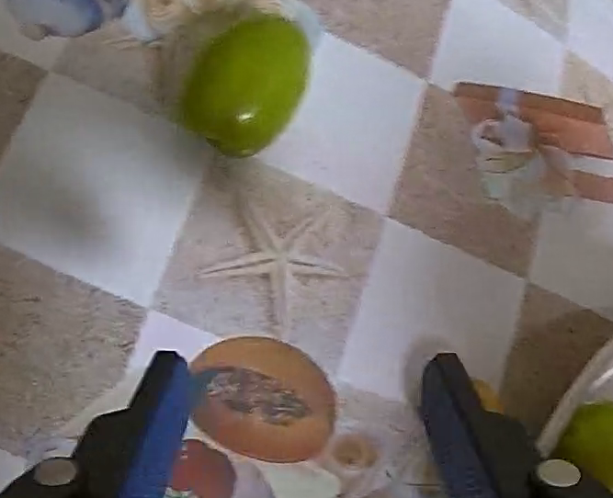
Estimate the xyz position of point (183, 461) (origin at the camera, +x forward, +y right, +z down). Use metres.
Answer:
(0.170, -0.039, 0.069)

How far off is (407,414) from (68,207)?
138mm

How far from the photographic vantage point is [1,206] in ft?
0.549

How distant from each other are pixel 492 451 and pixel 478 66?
18.9 cm

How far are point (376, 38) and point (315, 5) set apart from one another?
0.093 feet

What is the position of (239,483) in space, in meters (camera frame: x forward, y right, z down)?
(0.175, -0.022, 0.078)

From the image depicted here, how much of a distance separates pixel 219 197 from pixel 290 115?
38 mm

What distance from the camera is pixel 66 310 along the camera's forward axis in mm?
169

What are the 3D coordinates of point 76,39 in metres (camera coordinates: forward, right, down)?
(0.183, -0.084, -0.076)

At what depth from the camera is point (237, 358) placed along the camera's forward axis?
18.3cm

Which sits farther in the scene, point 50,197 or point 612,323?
point 612,323

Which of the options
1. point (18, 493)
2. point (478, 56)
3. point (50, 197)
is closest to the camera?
point (18, 493)

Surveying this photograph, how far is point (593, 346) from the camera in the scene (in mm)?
226

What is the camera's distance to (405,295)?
0.668 ft

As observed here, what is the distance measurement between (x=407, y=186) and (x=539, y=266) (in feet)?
0.225

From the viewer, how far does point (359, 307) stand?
198 millimetres

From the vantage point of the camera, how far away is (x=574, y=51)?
25.1cm

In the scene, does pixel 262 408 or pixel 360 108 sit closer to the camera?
pixel 262 408

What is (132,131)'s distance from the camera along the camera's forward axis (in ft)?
0.606

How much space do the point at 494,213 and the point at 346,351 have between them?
8.4 centimetres

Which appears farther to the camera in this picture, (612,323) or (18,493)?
(612,323)

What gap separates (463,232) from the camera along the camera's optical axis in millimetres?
215

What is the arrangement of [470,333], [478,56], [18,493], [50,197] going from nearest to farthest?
[18,493]
[50,197]
[470,333]
[478,56]
